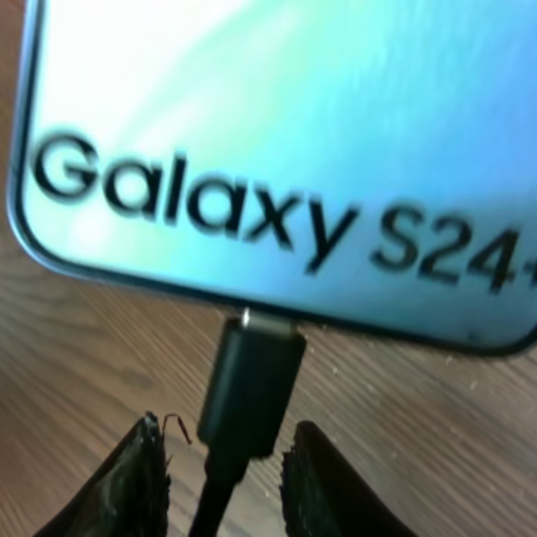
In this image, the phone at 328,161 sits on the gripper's right.
